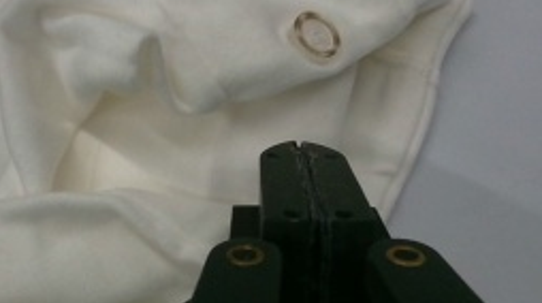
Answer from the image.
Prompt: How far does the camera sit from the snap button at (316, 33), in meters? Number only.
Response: 0.116

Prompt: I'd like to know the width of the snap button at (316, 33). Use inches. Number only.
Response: 0.5

